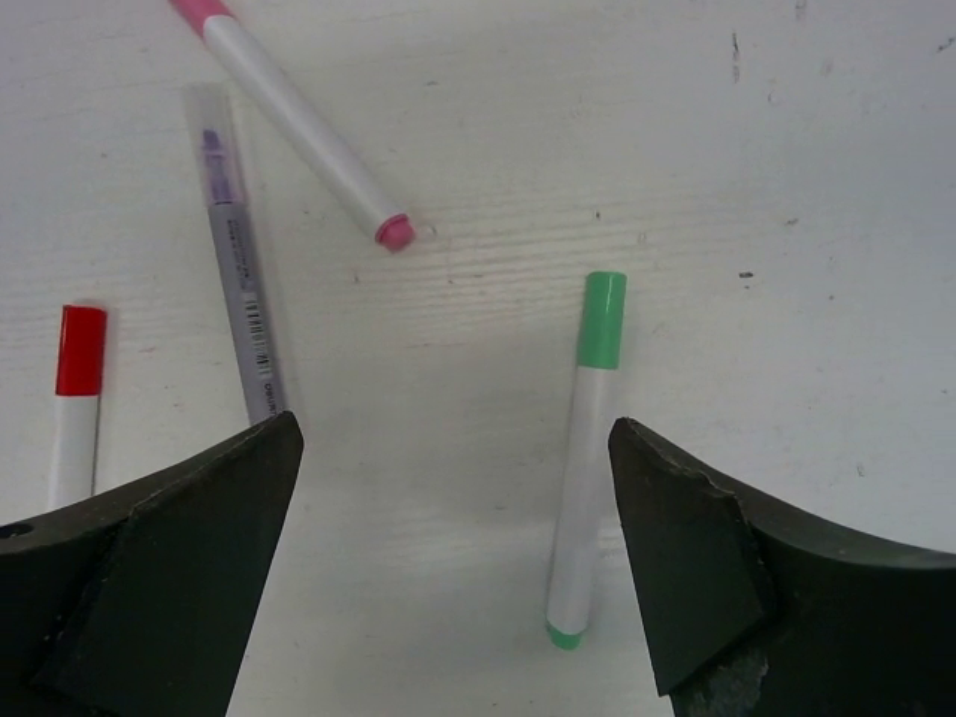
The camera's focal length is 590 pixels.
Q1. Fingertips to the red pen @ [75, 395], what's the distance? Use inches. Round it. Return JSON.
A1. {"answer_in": 5}

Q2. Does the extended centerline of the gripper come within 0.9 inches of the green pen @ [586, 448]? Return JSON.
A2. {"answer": false}

